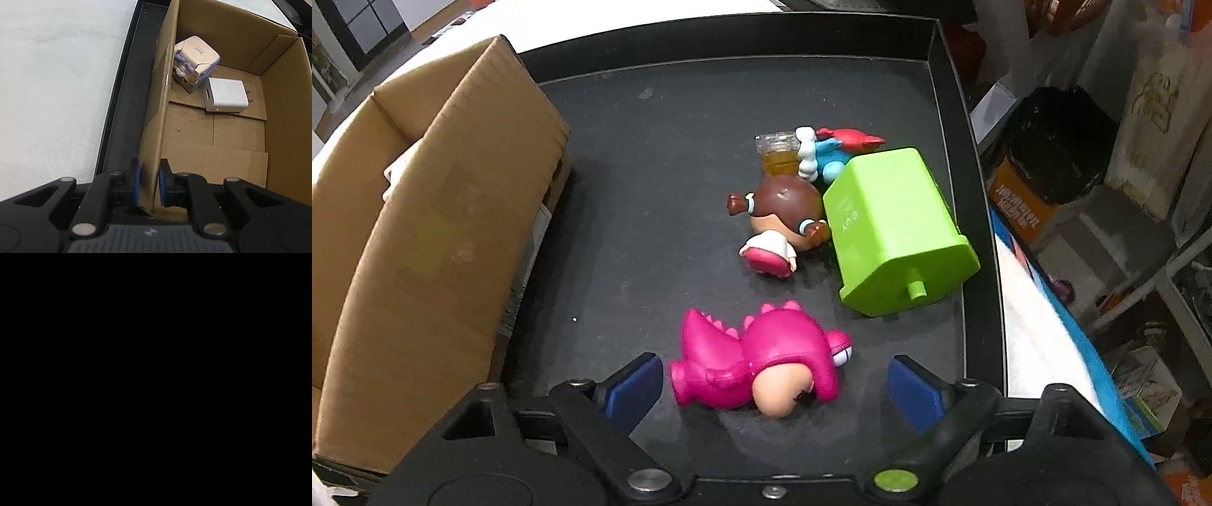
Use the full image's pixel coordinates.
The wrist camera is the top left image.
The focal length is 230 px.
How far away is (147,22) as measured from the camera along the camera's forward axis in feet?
0.954

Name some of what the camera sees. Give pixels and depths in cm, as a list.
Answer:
- white charger [227,95]: 23.5 cm
- cardboard box [291,102]: 21.5 cm
- pale cased gadget [196,61]: 21.7 cm

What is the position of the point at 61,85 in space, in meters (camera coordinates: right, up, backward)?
(-0.110, 0.047, -0.242)

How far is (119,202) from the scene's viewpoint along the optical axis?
0.097 meters

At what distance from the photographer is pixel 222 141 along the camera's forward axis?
24.6 cm

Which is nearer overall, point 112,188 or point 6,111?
point 112,188

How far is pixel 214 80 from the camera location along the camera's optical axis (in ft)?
0.781

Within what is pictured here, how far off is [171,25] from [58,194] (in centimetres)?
15.3

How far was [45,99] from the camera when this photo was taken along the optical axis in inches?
9.16

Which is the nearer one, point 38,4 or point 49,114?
point 49,114

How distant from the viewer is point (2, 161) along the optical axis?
201mm

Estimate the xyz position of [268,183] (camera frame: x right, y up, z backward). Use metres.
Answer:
(0.130, -0.068, -0.231)

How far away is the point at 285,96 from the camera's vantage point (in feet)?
0.744

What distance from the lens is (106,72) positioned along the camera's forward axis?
25.8cm

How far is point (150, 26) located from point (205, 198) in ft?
0.877

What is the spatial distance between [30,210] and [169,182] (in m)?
0.065

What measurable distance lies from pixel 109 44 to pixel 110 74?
4.6 cm
